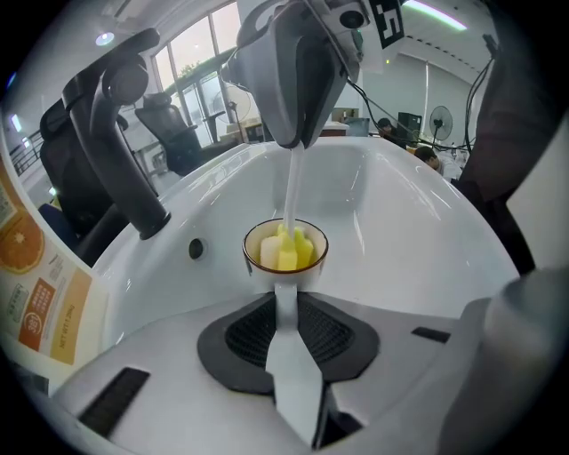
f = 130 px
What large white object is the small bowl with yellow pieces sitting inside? A bathtub or basin
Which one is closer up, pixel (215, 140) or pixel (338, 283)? Pixel (338, 283).
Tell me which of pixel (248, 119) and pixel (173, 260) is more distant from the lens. Pixel (248, 119).
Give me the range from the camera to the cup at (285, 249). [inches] 4.8 inches.
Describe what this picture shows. A fisheye view from a gripper shows a small dark-rimmed cup holding yellow and whitish pieces inside a glossy white tub, with a dark faucet-like fixture and a bottle with an orange on its label to the left and an office-like room behind.
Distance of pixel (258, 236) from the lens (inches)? 5.2 inches.
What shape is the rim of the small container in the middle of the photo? Round
